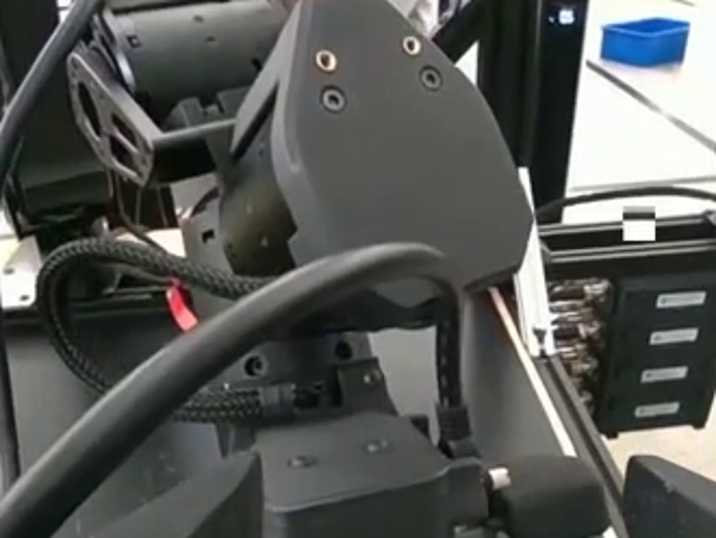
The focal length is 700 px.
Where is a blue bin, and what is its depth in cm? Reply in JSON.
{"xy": [641, 42], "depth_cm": 390.2}
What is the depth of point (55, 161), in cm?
51.7
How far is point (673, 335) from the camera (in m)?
0.641
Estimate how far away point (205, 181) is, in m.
0.218
